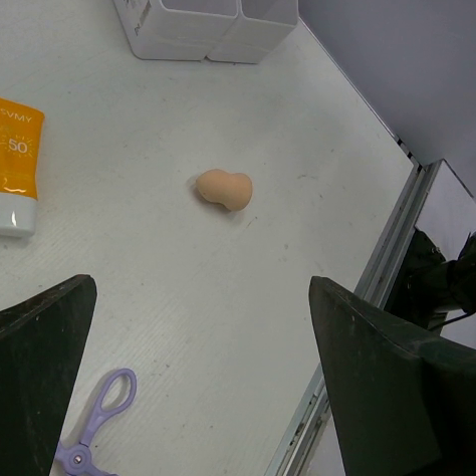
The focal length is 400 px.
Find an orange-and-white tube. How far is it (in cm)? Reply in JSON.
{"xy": [12, 165], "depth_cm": 29.1}
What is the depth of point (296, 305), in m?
0.426
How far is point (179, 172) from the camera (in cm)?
39.7
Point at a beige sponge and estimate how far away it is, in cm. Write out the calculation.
Position in the image: (224, 189)
Edge pixels: (195, 185), (252, 194)
Apparent span = √((252 − 195)² + (194 − 185)²) = 58 px
Actual span ≈ 5.7 cm
Distance = focal length × actual span ÷ apparent span = 400 × 5.7 ÷ 58 = 39.3 cm
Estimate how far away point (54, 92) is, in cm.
35.1
